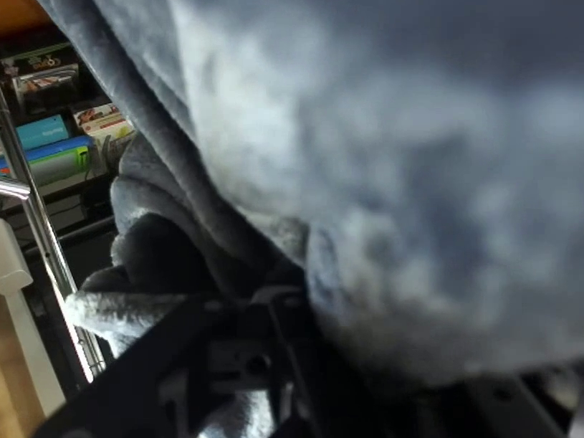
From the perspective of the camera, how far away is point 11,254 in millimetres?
2009

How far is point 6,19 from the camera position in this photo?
1.43 metres

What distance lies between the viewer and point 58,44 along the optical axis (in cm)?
155.3

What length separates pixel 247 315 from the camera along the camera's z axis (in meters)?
0.12

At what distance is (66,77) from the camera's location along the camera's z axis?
1564 mm

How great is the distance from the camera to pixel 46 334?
93.72 inches

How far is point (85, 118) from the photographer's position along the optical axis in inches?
62.95

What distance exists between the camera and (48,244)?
0.81 metres
